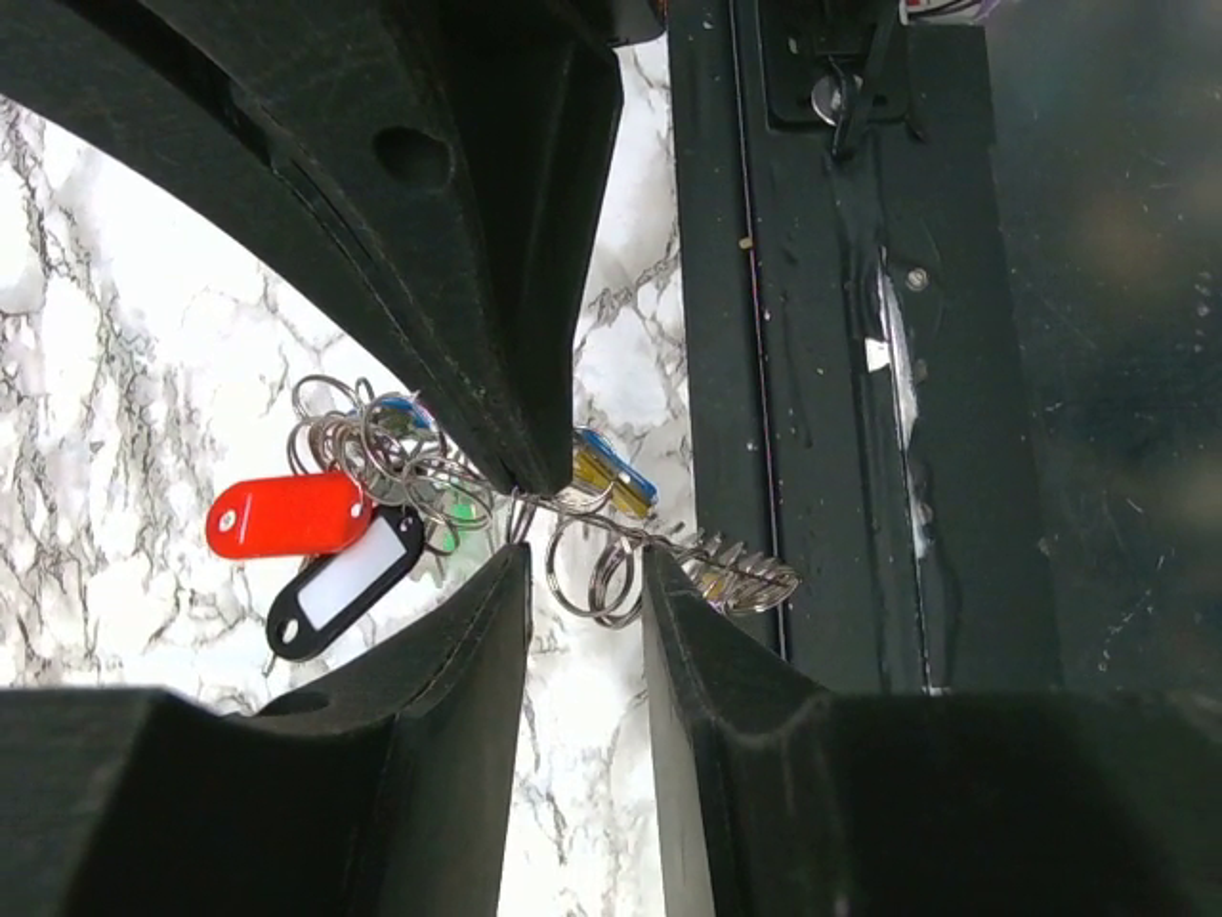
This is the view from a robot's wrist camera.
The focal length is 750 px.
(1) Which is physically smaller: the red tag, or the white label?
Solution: white label
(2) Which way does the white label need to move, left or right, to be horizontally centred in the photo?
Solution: right
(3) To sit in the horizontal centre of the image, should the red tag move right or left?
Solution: right
